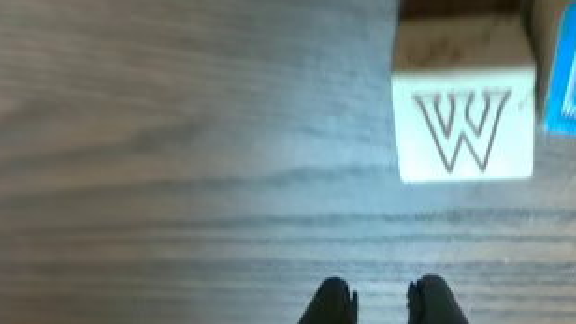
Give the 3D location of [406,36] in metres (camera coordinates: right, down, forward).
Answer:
(0.028, -0.029, 0.138)

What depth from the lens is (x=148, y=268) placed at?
219 mm

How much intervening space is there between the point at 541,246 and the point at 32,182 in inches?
6.30

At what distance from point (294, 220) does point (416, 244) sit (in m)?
0.039

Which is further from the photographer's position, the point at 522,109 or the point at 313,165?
the point at 313,165

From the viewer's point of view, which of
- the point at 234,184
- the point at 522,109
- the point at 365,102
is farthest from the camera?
the point at 234,184

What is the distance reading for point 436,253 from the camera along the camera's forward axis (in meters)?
0.190

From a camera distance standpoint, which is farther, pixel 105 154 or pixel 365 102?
pixel 105 154

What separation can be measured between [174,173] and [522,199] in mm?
104

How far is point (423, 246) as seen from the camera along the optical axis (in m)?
0.189

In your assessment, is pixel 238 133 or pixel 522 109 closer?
pixel 522 109

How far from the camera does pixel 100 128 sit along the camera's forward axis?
0.615ft

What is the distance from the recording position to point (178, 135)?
18.3 cm

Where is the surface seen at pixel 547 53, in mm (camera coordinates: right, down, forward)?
(55, -23, 121)

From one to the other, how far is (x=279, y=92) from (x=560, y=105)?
0.076 meters

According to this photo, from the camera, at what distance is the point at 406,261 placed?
0.638 ft

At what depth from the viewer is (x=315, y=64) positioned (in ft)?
0.527

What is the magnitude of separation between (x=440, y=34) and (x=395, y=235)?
0.074 metres

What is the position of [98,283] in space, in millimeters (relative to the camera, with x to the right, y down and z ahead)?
(-65, 42, 228)

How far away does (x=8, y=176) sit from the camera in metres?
0.206

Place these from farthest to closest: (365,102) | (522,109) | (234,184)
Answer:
(234,184) > (365,102) > (522,109)

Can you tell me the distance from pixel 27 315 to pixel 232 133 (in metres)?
0.122

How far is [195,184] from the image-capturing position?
0.193 m
